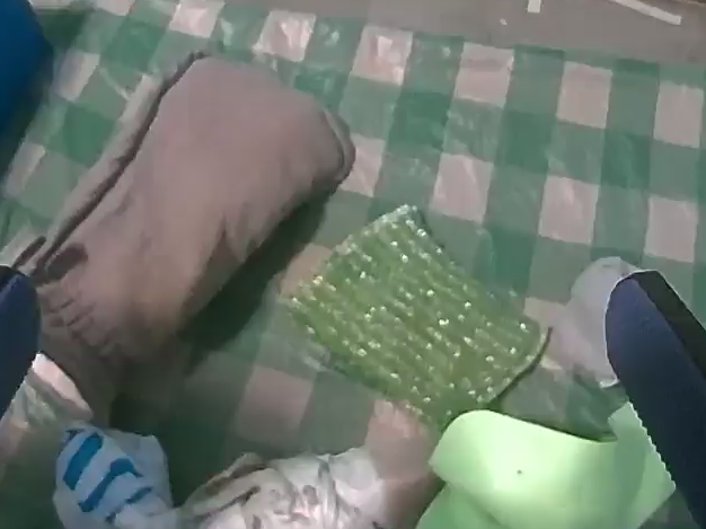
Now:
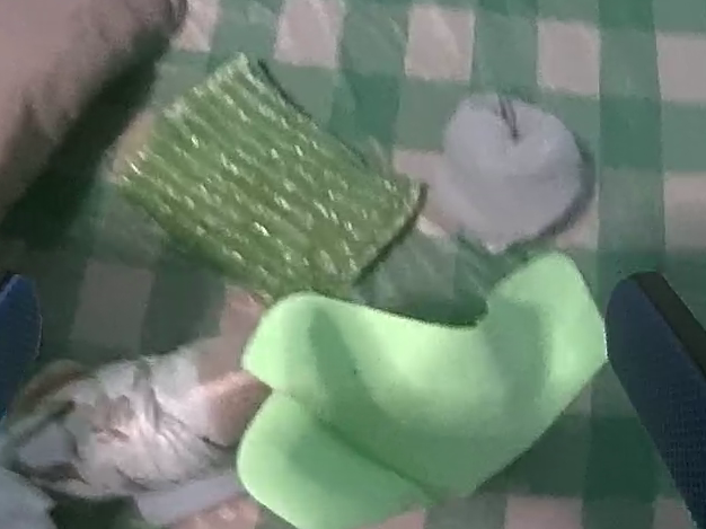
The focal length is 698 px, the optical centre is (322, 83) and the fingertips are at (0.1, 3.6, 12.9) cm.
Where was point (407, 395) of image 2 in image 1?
[556, 493]
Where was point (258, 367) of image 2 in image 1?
[439, 466]
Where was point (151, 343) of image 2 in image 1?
[311, 442]
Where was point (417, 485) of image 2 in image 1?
out of view
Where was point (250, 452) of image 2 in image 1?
out of view
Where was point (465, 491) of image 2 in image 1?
out of view
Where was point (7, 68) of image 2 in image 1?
[201, 190]
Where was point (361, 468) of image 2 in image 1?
out of view
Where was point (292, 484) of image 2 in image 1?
out of view
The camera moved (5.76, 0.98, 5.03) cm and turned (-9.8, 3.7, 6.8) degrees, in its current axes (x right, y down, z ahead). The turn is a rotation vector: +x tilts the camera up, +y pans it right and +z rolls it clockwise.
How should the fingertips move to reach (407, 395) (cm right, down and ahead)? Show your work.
Same point in image 1: (556, 493)
Lens distortion: too large to triangulate
Depth ~ 17.6 cm
Right of the camera ~ 2.3 cm
Down from the camera ~ 8.5 cm
Offset = (right, down, depth) - fingertips = (2.3, 8.5, 17.6) - (0.1, 3.6, 12.9) = (2.2, 4.9, 4.7) cm
Would the fingertips close on that exact spot? no
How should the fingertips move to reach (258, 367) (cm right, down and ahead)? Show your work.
Same point in image 1: (439, 466)
Lens distortion: too large to triangulate
Depth ~ 18.0 cm
Right of the camera ~ -1.7 cm
Down from the camera ~ 7.8 cm
Offset = (right, down, depth) - fingertips = (-1.7, 7.8, 18.0) - (0.1, 3.6, 12.9) = (-1.8, 4.2, 5.1) cm
Would the fingertips close on that exact spot? no
